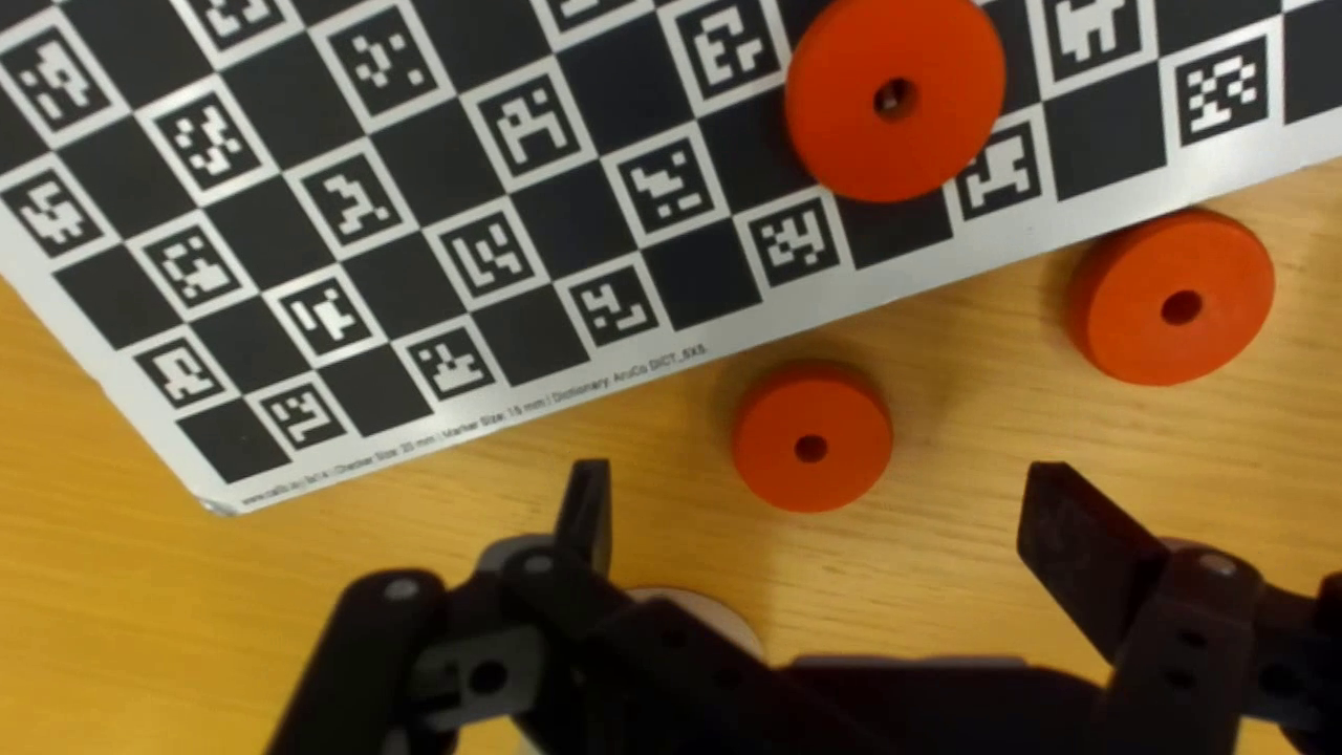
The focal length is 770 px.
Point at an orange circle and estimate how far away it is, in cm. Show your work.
Position in the image: (810, 483)
Edge pixels: (731, 435), (893, 435)
Size in pixels = 893 - 731 = 162 px
True size: about 3.6 cm
Depth = focal length * true size / size in pixels = 770 * 3.6 / 162 = 17.1 cm
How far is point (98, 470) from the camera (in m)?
0.199
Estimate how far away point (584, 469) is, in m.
0.148
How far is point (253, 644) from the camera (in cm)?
22.5
